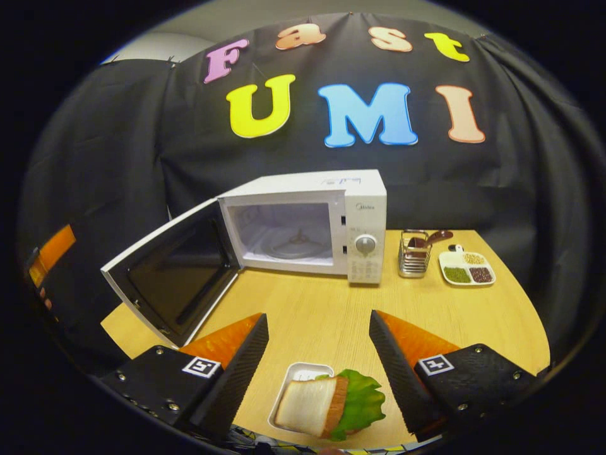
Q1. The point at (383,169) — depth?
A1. 67.1 centimeters

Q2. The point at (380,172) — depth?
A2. 67.9 centimeters

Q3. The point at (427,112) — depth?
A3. 53.0 centimeters

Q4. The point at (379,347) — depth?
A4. 10.6 centimeters

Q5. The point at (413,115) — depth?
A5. 55.5 centimeters

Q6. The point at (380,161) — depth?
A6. 66.4 centimeters

